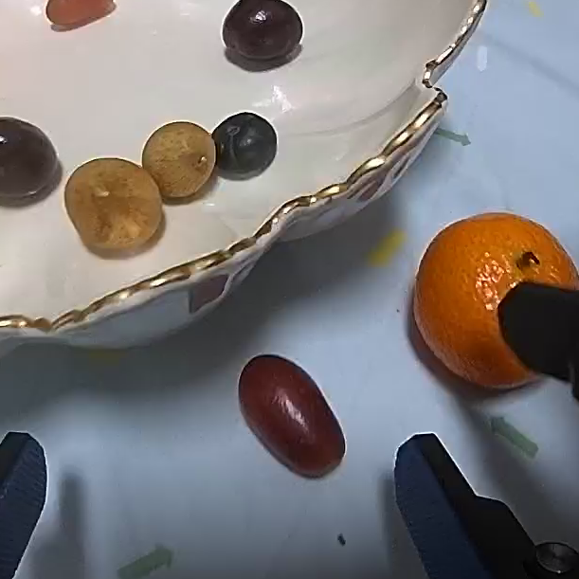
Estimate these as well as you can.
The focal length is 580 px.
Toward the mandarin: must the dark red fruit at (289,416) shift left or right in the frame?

right

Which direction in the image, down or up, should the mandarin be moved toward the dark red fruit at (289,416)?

down

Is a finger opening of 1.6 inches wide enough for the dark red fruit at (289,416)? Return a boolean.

True

